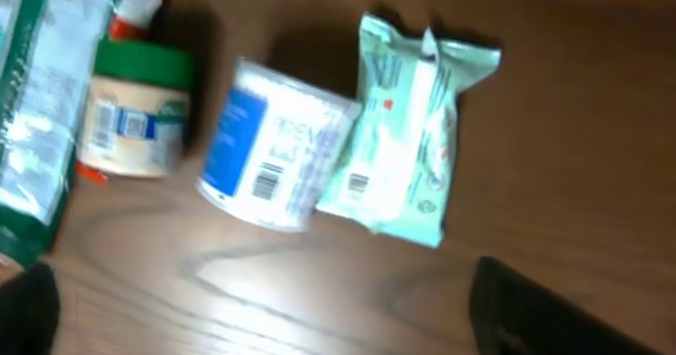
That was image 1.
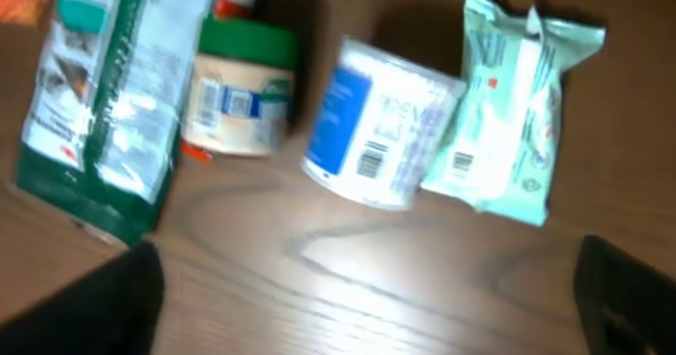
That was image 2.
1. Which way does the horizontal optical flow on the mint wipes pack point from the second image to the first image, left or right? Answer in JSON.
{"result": "left"}
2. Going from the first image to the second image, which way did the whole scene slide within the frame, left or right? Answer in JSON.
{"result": "right"}
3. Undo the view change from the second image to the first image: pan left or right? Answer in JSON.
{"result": "left"}
